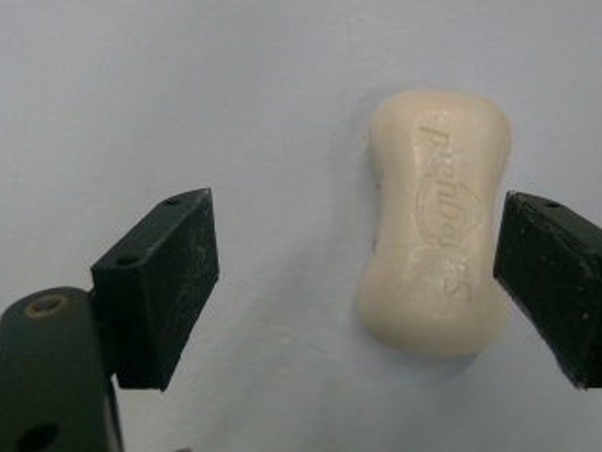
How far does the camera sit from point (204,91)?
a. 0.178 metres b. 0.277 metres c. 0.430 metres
a
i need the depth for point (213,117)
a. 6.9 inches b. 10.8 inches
a
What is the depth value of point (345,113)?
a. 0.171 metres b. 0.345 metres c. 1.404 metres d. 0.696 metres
a
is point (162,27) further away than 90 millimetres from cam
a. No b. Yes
b
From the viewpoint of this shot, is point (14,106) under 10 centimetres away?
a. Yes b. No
b
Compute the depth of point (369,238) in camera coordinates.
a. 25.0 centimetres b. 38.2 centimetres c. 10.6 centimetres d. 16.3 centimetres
d
